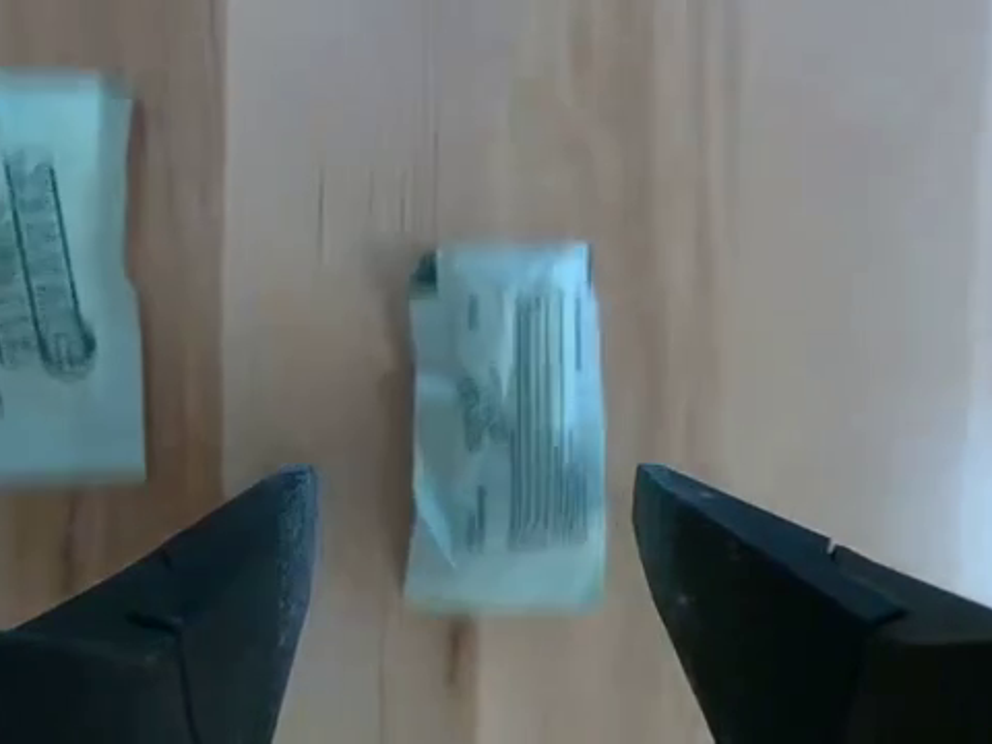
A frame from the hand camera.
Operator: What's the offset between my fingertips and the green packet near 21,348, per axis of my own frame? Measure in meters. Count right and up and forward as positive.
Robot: [-0.071, +0.024, +0.001]
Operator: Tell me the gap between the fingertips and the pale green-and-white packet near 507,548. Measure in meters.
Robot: 0.012
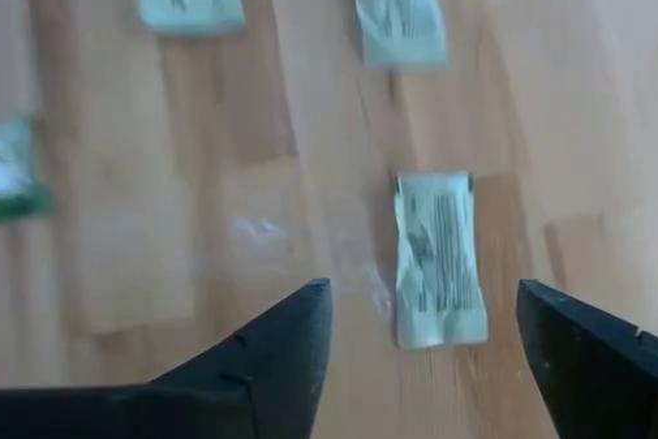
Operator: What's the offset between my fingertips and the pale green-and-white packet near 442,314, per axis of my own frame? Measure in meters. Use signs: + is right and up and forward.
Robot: [+0.009, -0.029, +0.036]
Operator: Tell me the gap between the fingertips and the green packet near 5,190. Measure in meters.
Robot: 0.145
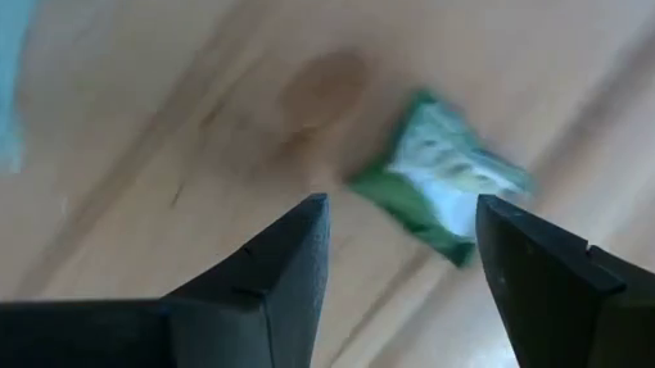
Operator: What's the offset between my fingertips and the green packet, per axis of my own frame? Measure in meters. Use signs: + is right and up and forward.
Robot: [+0.006, +0.004, +0.009]
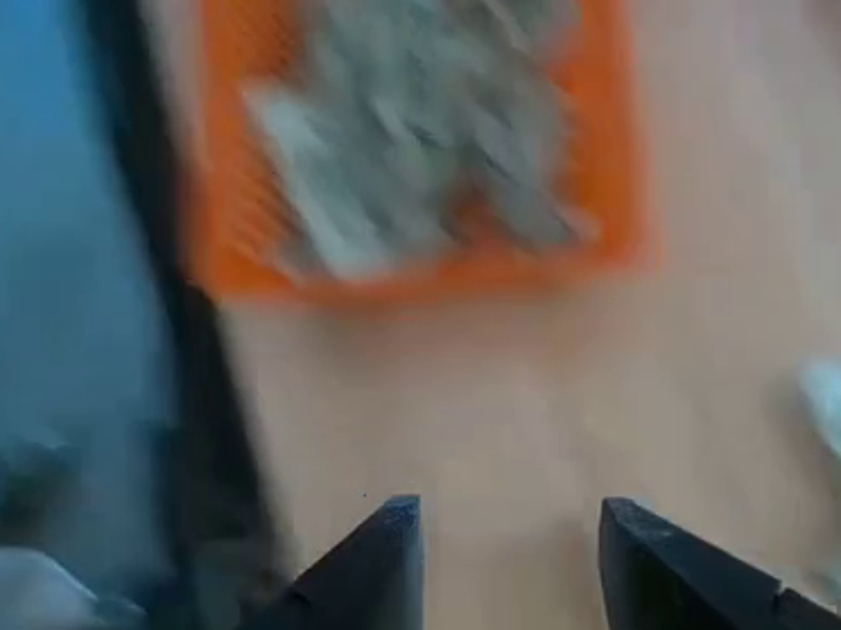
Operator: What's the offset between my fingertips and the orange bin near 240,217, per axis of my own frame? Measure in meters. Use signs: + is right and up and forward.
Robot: [-0.076, +0.028, +0.138]
